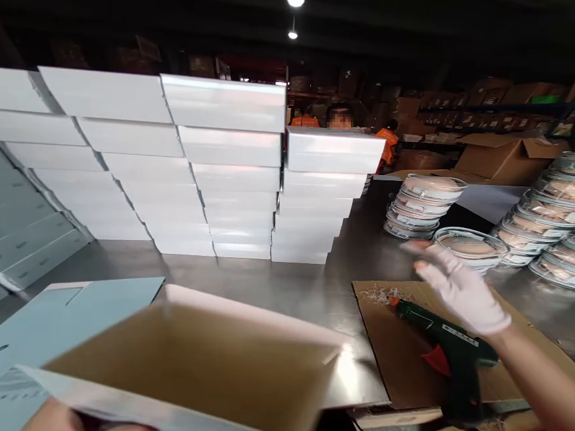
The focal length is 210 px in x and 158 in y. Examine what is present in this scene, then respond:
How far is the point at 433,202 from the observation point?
56.0 centimetres

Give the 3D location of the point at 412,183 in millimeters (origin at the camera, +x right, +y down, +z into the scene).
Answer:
(358, -124, 560)

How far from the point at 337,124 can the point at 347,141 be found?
1.17 meters

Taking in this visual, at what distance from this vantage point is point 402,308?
1.227 feet

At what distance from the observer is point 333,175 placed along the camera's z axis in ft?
1.08

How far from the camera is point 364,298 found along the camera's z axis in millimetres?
422

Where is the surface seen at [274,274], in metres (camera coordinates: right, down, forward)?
(-0.030, 0.204, 0.565)

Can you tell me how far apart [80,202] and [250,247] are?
0.41m

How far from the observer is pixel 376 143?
0.29 m

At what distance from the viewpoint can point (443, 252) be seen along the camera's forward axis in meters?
0.24

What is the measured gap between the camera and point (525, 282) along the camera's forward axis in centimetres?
52.5

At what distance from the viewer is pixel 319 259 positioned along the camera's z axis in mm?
525

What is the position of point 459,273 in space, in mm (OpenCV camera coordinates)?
(202, 91, 223)

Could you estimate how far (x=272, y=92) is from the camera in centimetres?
25.7

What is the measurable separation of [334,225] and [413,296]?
267 millimetres
